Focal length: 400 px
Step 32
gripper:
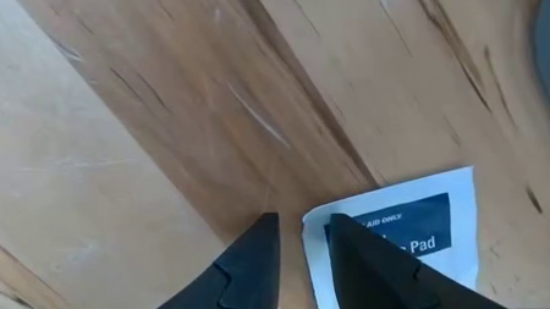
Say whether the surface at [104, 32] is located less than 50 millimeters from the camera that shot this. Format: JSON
{"value": false}
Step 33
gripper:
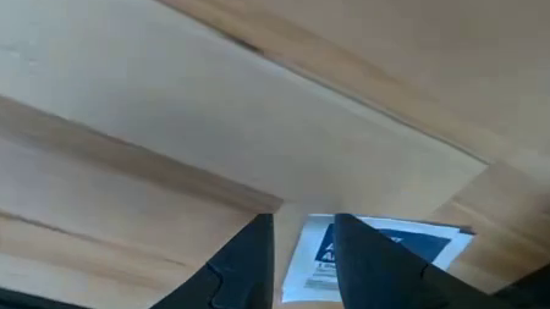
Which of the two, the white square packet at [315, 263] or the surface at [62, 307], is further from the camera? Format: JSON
{"value": "surface at [62, 307]"}
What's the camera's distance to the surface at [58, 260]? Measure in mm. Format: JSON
{"value_mm": 141}
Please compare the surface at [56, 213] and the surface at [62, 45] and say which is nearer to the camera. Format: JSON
{"value": "surface at [62, 45]"}
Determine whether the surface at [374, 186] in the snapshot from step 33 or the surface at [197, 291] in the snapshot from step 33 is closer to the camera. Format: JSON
{"value": "surface at [197, 291] in the snapshot from step 33"}
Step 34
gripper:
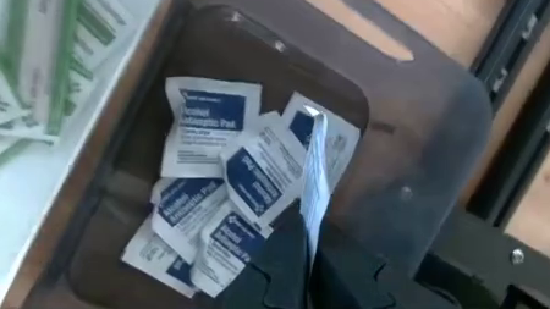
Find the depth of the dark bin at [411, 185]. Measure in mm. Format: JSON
{"value_mm": 231}
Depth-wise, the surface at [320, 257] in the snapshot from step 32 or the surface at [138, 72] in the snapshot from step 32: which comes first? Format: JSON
{"value": "surface at [138, 72] in the snapshot from step 32"}
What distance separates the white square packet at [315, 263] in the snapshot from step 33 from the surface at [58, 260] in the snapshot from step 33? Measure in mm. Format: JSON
{"value_mm": 93}
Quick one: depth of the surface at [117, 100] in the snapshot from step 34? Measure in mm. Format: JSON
{"value_mm": 191}
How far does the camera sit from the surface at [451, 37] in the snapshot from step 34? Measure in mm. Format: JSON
{"value_mm": 241}
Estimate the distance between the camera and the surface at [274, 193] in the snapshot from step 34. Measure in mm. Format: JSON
{"value_mm": 220}
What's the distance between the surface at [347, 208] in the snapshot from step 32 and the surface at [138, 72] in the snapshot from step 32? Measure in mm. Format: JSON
{"value_mm": 65}
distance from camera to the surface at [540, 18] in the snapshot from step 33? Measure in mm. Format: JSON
{"value_mm": 73}
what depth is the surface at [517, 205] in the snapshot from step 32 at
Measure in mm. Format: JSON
{"value_mm": 119}
